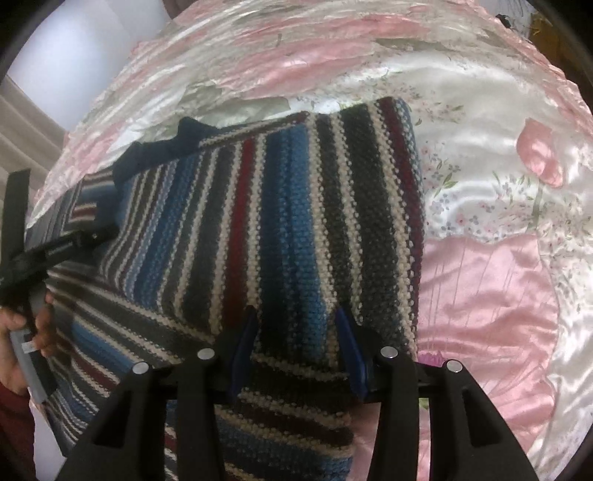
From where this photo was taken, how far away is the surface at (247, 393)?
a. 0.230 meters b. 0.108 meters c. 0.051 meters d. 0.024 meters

b. 0.108 meters

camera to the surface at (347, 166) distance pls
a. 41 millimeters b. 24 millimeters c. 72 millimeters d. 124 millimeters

d. 124 millimeters

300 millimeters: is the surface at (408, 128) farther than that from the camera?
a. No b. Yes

a. No

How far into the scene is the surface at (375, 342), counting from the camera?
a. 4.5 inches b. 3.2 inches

b. 3.2 inches

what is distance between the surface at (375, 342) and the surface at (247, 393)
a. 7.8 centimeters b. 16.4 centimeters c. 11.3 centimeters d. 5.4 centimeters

a. 7.8 centimeters

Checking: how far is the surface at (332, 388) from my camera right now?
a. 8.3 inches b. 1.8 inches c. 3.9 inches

c. 3.9 inches

